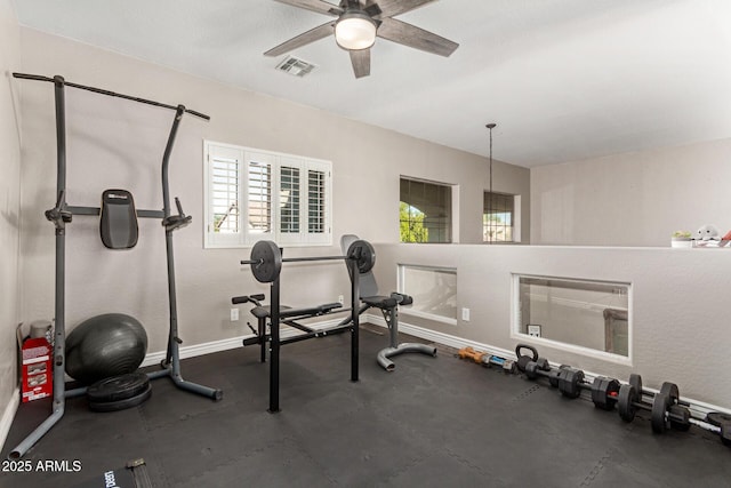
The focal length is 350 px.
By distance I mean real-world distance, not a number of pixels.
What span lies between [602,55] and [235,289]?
13.6 ft

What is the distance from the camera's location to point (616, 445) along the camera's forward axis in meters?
2.10

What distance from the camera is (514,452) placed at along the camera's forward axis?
6.66ft

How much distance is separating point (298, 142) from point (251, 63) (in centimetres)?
111

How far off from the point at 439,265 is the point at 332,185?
1.70 metres

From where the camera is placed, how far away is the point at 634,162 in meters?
6.23

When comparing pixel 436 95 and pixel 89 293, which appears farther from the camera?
pixel 436 95

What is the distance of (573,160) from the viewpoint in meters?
6.91

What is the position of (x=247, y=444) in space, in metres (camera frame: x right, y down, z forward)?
(-0.70, 1.19, 2.10)

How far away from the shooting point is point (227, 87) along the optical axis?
3750mm

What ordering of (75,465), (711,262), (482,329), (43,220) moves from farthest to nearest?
(482,329), (43,220), (711,262), (75,465)

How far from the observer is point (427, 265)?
14.1ft

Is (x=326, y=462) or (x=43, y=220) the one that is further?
(x=43, y=220)

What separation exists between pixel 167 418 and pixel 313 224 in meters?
2.60

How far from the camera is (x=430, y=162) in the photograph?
5820mm

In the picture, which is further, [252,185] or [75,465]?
[252,185]

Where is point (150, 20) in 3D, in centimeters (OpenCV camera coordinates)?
(-163, -169, 266)

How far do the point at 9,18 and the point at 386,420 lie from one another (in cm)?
372

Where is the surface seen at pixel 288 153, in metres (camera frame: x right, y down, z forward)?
(-0.92, -1.07, 4.19)

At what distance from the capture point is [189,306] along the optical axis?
11.5 ft

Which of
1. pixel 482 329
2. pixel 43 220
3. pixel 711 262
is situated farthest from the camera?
pixel 482 329

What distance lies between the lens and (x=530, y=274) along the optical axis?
336cm

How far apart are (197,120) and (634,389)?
432 cm
